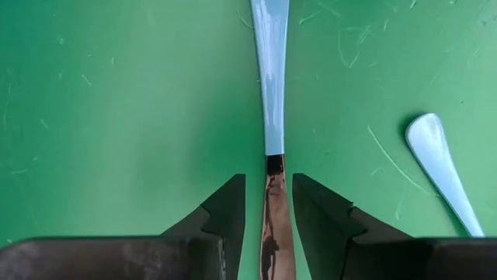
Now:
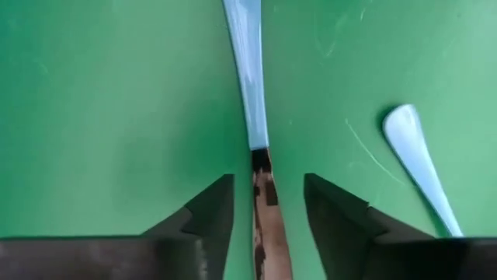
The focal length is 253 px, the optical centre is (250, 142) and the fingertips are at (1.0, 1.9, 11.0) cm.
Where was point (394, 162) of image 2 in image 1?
[417, 169]
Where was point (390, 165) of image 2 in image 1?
[412, 172]
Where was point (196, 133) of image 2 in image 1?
[214, 136]
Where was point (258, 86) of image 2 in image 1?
[278, 88]
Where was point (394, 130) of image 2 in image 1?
[417, 138]
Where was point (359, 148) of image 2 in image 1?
[381, 155]
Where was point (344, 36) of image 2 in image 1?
[367, 47]
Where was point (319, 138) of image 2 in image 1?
[340, 145]
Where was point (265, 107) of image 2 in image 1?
[284, 113]
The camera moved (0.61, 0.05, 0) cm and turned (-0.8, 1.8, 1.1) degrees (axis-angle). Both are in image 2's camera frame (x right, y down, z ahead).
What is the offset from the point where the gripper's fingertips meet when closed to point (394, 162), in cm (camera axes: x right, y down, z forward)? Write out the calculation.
Same point in image 1: (417, 169)
Lens distortion: small
Corrected for the turn = (417, 169) rotated by (0.8, -1.8, -1.1) degrees = (406, 162)
Parallax in x = 406 - 394 = 12 px
Pixels from centre = 406 - 250 = 156 px
Depth = (focal length · move right - pixels from centre · move ahead) / parallax = (253 · 0.61 - 156 · 0) / 12 = (154.33 - 0) / 12 = 154.33 / 12 = 12.9 cm
Right of the camera = (x - centre x) · depth / focal length = (394 - 250) · 12.9 / 253 = 7.3 cm
Down from the camera = (y - centre y) · depth / focal length = (162 - 142) · 12.9 / 253 = 1.0 cm
Offset = (right, down, depth) - fingertips = (7.3, 1.0, 12.9) - (1.0, 1.9, 11.0) = (6.3, -0.9, 1.9) cm
Is that point where the fingertips would close? no
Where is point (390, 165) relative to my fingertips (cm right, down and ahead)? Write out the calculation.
Same point in image 1: (412, 172)
Lens distortion: small, but the parallax is too slight for a reliable depth
Depth ≈ 12.9 cm
Right of the camera = (x - centre x) · depth / focal length = (390 - 250) · 12.9 / 253 = 7.1 cm
Down from the camera = (y - centre y) · depth / focal length = (165 - 142) · 12.9 / 253 = 1.2 cm
Offset = (right, down, depth) - fingertips = (7.1, 1.2, 12.9) - (1.0, 1.9, 11.0) = (6.1, -0.7, 1.9) cm
Is that point where the fingertips would close? no
